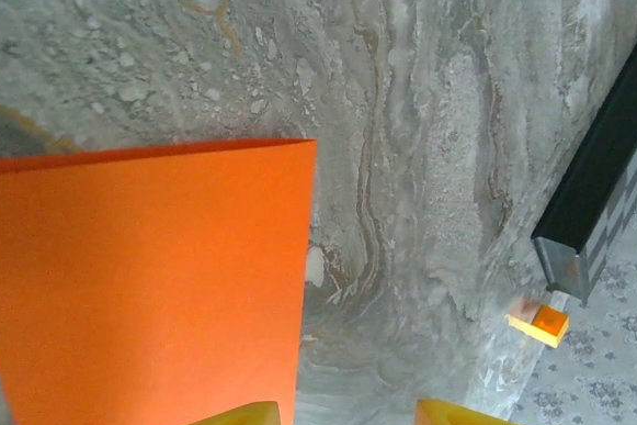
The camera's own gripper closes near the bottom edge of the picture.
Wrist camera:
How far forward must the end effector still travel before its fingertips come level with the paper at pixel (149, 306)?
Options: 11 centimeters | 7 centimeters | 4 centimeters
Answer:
4 centimeters
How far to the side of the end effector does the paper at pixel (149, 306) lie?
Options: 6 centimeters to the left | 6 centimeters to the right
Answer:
6 centimeters to the left
